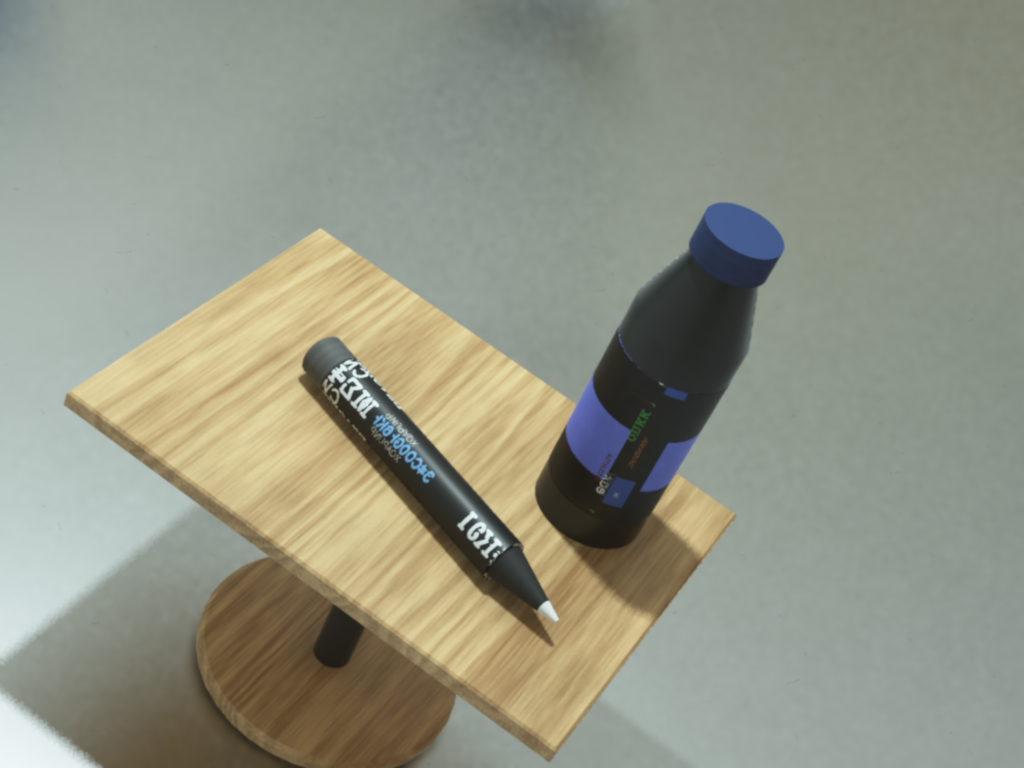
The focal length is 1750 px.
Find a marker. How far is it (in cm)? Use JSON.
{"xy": [424, 471], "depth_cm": 64.2}
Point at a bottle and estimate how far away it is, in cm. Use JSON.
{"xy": [659, 381], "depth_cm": 61.6}
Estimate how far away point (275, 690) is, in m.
0.72
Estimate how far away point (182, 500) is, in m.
0.79
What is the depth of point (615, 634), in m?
0.64
